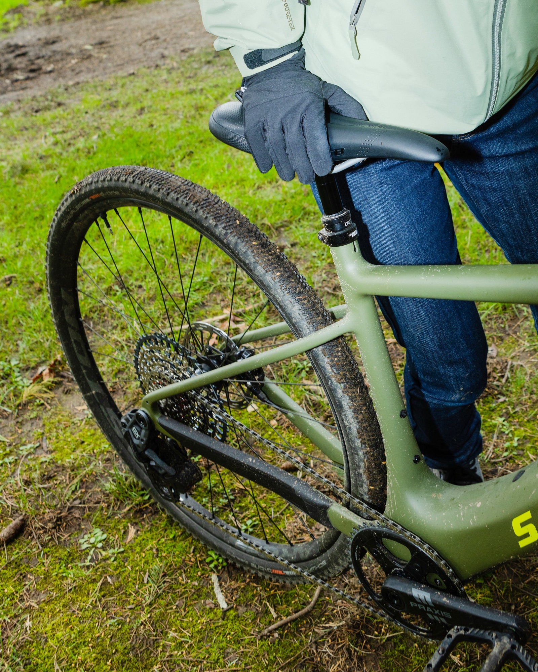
What's the small stick at [293, 615]'s width? Tell me briefly.
Best guess: 0.01 m.
Depth estimate for the black glove at [292, 119], please. Tell me briefly.
Somewhere near 1.05 m.
how long the small stick at [293, 615] is? Tell me briefly.
Approximately 0.12 m.
Next: overall length of the rear wheel at [181, 324]. Tell me briefly.
Around 0.79 m long.
